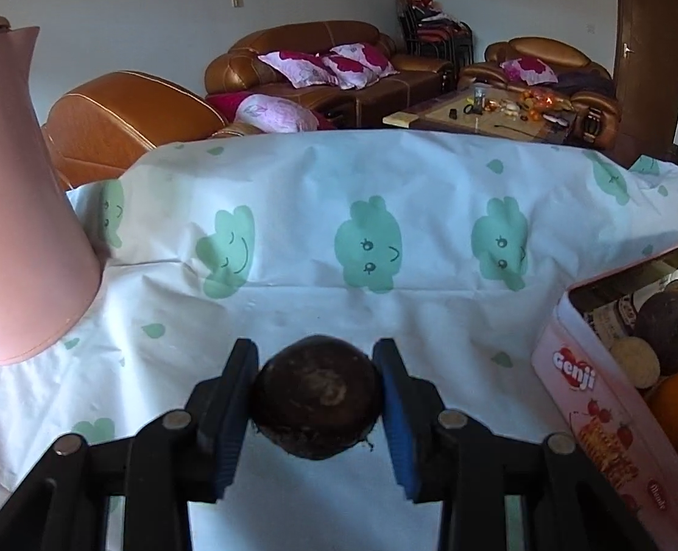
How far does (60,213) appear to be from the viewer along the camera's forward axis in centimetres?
20.1

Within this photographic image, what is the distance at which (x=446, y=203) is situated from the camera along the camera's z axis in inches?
9.62

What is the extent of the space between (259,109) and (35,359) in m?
1.172

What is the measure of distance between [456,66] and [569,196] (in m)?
3.886

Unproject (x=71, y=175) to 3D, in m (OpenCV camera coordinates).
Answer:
(-1.098, -0.403, 1.207)

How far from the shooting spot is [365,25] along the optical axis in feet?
9.694

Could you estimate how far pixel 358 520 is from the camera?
125 mm

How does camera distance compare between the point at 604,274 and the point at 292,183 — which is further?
the point at 292,183

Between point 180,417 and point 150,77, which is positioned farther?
point 150,77

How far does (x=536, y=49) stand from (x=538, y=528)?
13.555 ft

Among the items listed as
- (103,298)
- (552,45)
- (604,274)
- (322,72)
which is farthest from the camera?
(552,45)

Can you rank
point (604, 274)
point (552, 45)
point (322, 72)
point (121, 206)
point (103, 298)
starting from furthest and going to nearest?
point (552, 45)
point (322, 72)
point (121, 206)
point (103, 298)
point (604, 274)

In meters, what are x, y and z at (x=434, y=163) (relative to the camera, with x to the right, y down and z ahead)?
(0.068, -0.078, 0.249)

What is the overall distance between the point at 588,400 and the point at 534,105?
6.825 ft

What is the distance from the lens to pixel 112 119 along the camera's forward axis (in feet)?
2.856

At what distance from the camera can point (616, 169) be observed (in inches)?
9.64

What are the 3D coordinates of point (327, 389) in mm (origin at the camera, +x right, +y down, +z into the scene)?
(-3, 31, 99)

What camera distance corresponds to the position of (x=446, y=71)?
3043mm

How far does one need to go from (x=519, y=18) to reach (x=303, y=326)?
4.431 metres

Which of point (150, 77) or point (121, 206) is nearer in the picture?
point (121, 206)

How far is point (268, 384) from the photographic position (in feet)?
0.334

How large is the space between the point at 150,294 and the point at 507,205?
0.793ft

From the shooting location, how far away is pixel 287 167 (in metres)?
0.252
